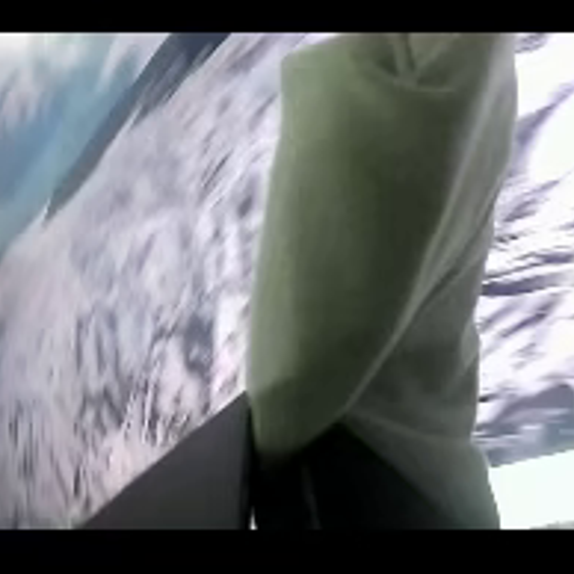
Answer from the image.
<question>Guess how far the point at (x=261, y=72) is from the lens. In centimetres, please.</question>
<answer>48.6</answer>
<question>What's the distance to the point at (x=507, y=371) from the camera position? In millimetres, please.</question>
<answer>381</answer>
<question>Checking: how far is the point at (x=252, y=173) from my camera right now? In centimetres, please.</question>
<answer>49.7</answer>
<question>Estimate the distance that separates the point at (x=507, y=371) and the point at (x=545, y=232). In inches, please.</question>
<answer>3.1</answer>
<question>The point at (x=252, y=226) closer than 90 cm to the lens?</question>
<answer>yep</answer>
